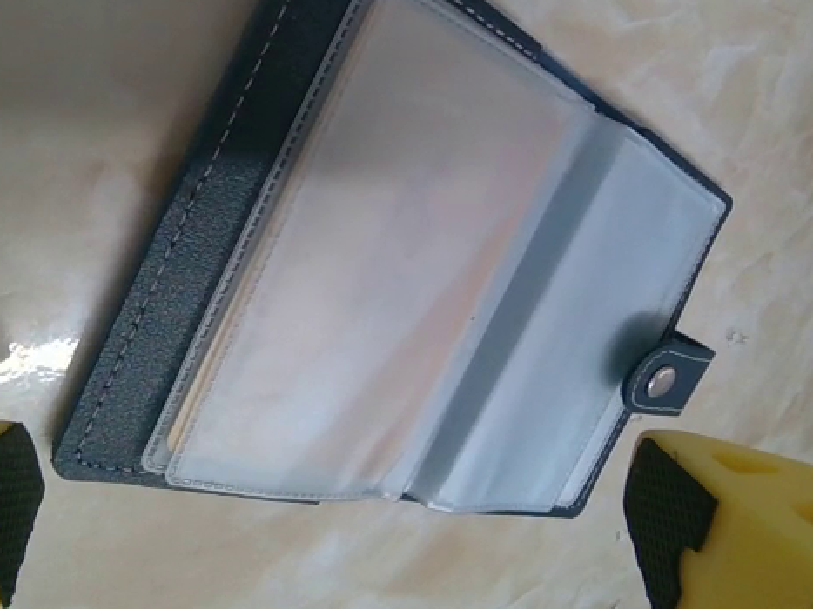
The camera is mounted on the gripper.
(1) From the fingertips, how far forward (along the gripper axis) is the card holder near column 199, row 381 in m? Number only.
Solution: 0.023
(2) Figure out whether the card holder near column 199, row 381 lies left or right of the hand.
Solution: left
